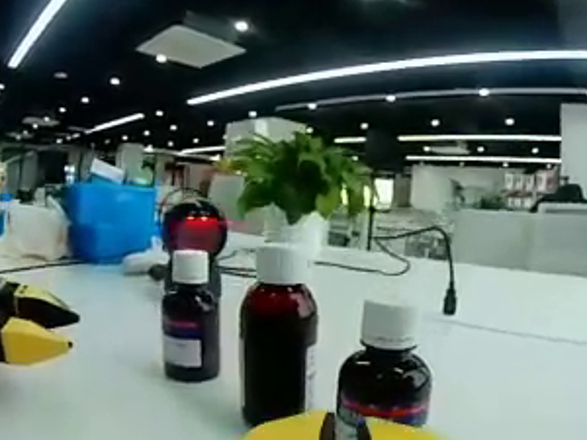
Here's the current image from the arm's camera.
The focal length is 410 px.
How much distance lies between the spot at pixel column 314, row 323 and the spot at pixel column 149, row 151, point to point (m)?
About 5.96 m

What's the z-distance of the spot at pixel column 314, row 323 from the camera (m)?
About 0.24 m

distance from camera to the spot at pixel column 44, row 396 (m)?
About 0.24 m

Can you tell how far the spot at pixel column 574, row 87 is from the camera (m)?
About 3.94 m

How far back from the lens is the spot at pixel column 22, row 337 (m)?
About 0.22 m

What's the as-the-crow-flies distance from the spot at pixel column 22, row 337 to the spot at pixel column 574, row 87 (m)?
About 5.37 m

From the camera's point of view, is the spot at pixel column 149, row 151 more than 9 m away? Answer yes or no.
No

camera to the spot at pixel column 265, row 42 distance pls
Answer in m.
About 4.26 m

